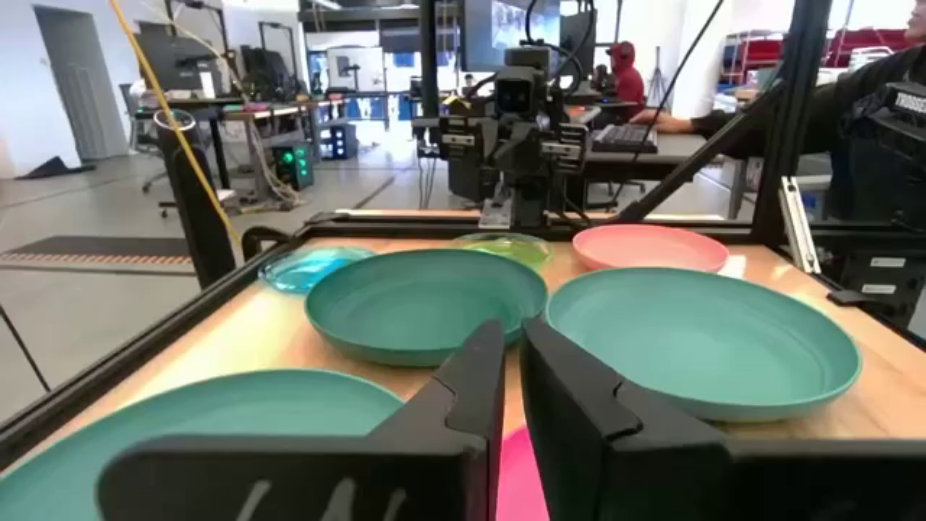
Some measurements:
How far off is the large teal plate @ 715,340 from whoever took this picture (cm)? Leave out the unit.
44.9
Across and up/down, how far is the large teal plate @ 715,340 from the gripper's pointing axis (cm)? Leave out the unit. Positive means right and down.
+22.8, +16.6
